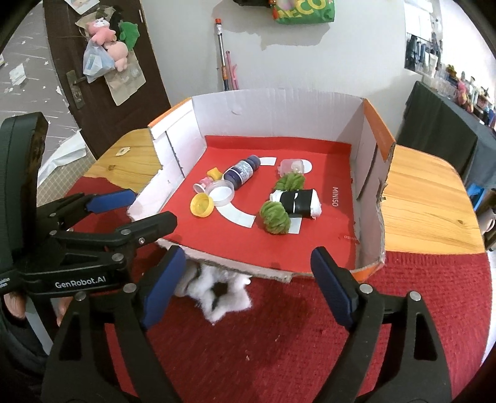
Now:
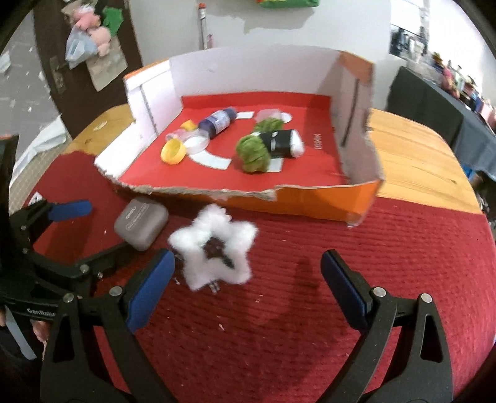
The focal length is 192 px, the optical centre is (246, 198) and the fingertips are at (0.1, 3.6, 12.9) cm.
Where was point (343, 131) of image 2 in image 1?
[359, 187]
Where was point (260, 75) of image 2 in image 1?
[283, 119]
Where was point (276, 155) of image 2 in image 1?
[296, 215]
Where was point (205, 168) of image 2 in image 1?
[232, 224]
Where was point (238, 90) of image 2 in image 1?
[261, 134]
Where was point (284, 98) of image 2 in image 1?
[306, 144]
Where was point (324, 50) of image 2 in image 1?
[347, 97]
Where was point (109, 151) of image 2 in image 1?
[139, 201]
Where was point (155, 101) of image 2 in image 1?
[180, 145]
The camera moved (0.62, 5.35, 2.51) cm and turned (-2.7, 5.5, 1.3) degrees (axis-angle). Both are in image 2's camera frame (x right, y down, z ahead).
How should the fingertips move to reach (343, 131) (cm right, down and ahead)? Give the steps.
Same point in image 1: (359, 187)
Lens distortion: too large to triangulate
Depth ≈ 21.0 cm
Right of the camera ≈ 12.2 cm
Down from the camera ≈ -8.5 cm
From the fingertips = (right, down, depth) - fingertips = (12.2, -8.5, 21.0) - (0.1, 3.6, 12.9) = (12.1, -12.1, 8.1) cm
Between the fingers? no
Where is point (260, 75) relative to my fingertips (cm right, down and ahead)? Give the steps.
Same point in image 1: (283, 119)
Lens distortion: too large to triangulate
Depth ≈ 24.6 cm
Right of the camera ≈ 2.2 cm
Down from the camera ≈ -18.6 cm
From the fingertips = (right, down, depth) - fingertips = (2.2, -18.6, 24.6) - (0.1, 3.6, 12.9) = (2.1, -22.2, 11.7) cm
Between the fingers? no
